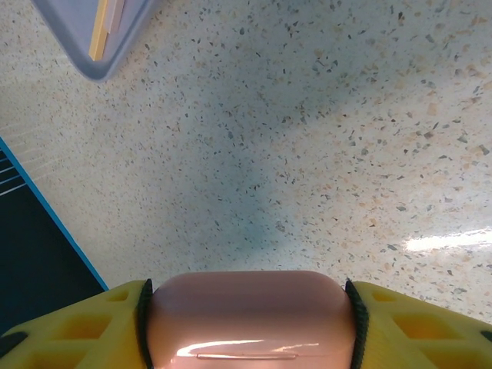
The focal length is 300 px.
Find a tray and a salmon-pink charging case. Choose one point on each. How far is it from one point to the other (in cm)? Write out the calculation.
Tray: at (69, 18), depth ≈ 23.1 cm
Salmon-pink charging case: at (238, 319), depth ≈ 7.4 cm
Offset in the image plane ≈ 21.2 cm
Depth offset = 23.1 - 7.4 = 15.7 cm
Total distance = √(offset in the image plane² + depth offset²) = √(21.2² + 15.7²) = 26.4 cm
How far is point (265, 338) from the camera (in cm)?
7.3
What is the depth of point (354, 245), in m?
0.182
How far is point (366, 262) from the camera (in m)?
0.183
